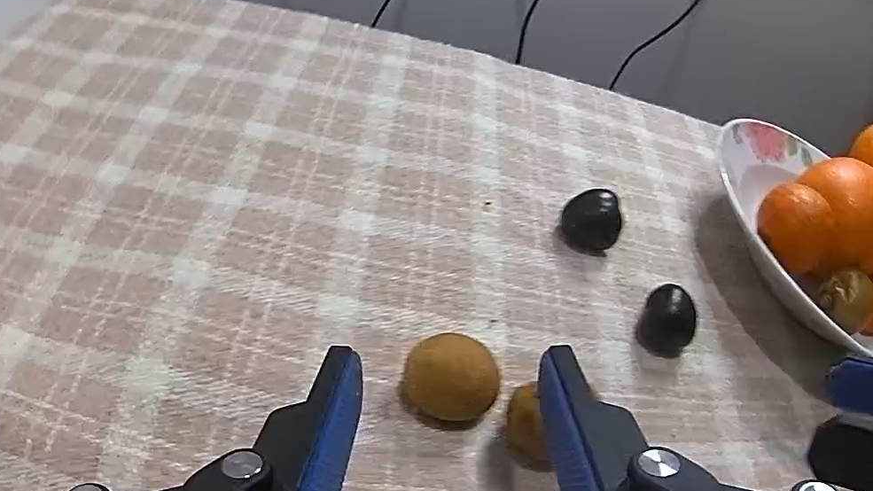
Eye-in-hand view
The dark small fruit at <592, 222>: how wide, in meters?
0.025 m
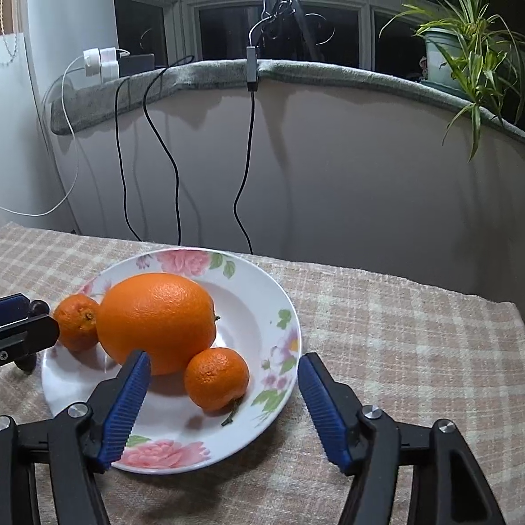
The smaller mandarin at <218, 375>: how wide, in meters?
0.036 m
